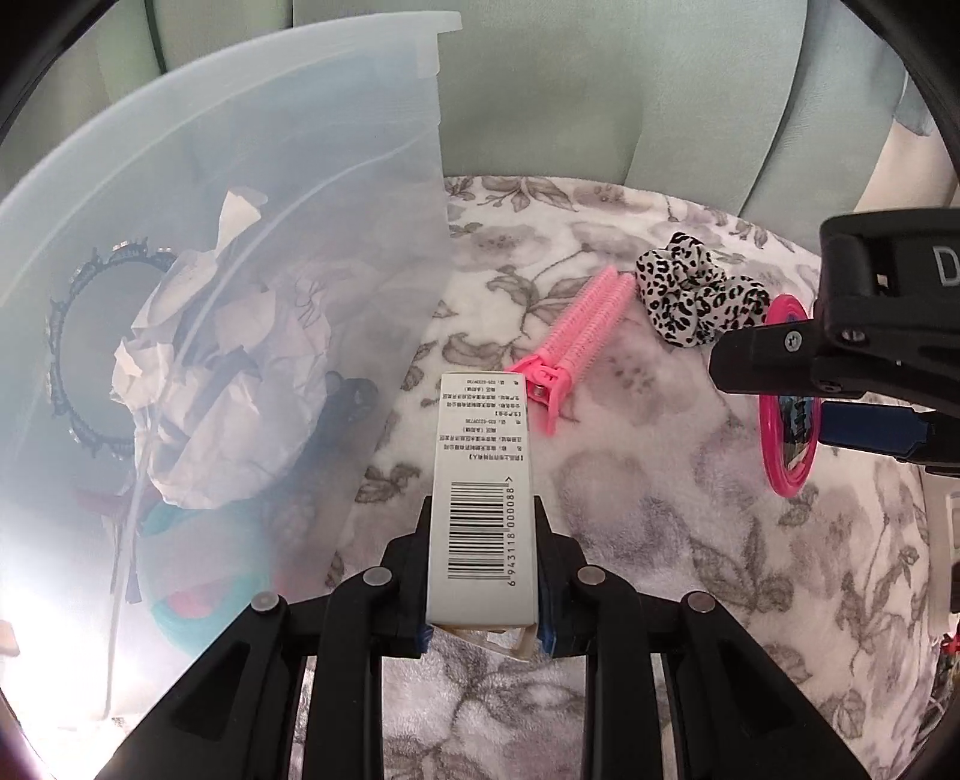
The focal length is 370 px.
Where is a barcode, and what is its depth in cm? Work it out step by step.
Pixel: (478, 504)
Endpoints: (449, 530), (506, 530)
Span in pixels = 506 - 449 = 57 px
Physical span: about 1.3 cm
Distance from the camera = focal length * physical span / span in pixels = 370 * 1.3 / 57 = 8.4 cm
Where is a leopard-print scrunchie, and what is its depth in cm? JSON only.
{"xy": [691, 299], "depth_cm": 16.7}
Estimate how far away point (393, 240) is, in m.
0.141
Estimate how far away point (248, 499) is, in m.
0.104
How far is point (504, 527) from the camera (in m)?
0.083
